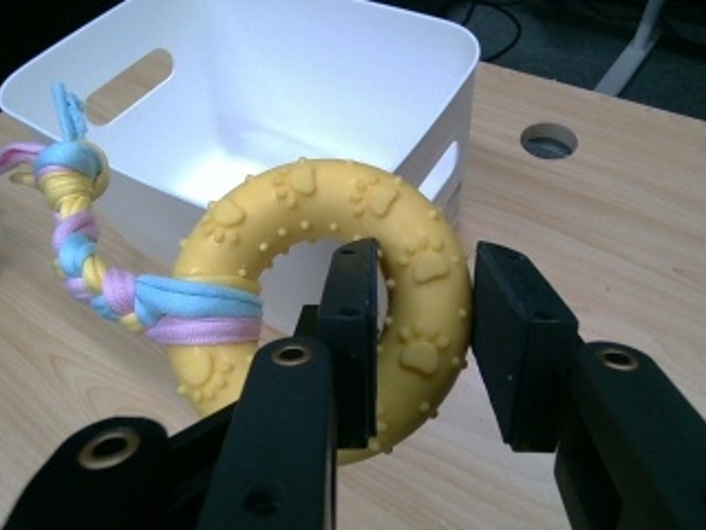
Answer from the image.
Operator: Is pixel (107, 54) more in the foreground than pixel (252, 197)?
Robot: no
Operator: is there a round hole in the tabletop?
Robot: Yes, there's a round hole cut into the tabletop.
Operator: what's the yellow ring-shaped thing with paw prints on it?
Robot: It looks like a pet chew toy.
Operator: Of pixel (387, 89) and the bin at (252, 67), which sits deeper in the scene?
Robot: the bin at (252, 67)
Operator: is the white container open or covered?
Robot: It's open, with no lid on it.
Operator: What's the depth to pixel (636, 43), in cm?
Robot: ~141.6 cm
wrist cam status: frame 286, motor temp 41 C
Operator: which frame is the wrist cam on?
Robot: The wrist cam is on frame 286.
